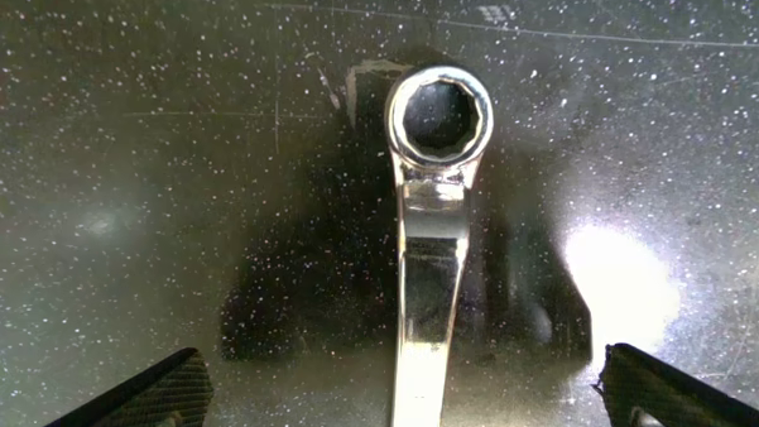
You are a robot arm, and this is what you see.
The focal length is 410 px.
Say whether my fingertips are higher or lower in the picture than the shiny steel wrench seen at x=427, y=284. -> lower
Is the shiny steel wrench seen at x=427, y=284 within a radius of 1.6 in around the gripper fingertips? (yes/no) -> yes
